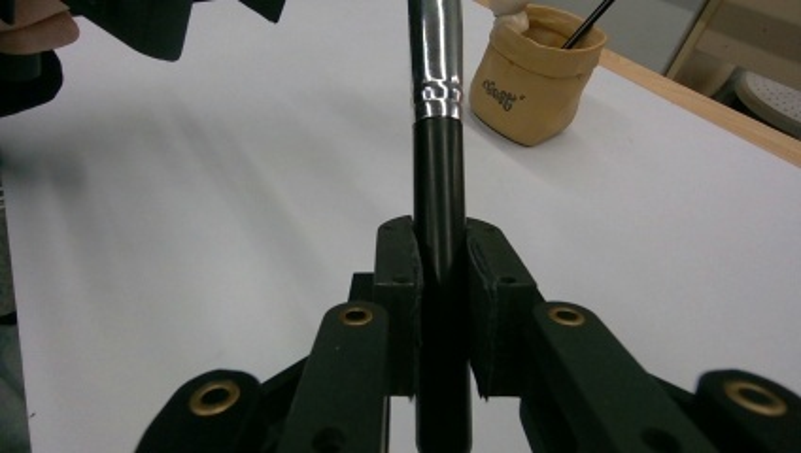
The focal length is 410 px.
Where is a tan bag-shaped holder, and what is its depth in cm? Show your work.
Pixel: (531, 76)
Edges: (486, 53), (580, 93)
Size in the image = √((580 - 486)² + (93 - 53)²) = 102 px
Actual size ≈ 7.3 cm
Depth = focal length · actual size / size in the image = 410 · 7.3 / 102 = 29.3 cm
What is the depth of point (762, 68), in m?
1.129
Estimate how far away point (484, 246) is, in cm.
8.1
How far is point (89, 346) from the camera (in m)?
0.187
